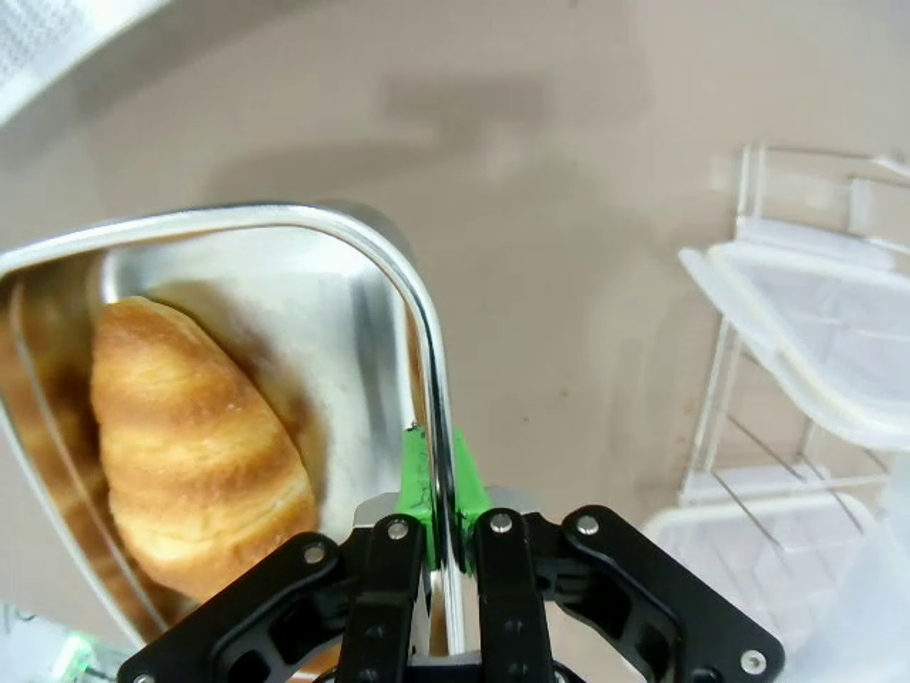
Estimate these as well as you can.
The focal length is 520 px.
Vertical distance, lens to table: 10.4 inches.
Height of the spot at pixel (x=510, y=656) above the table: 8.4 inches.
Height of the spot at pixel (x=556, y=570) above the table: 7.2 inches.
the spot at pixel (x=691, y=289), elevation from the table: 0.0 inches.
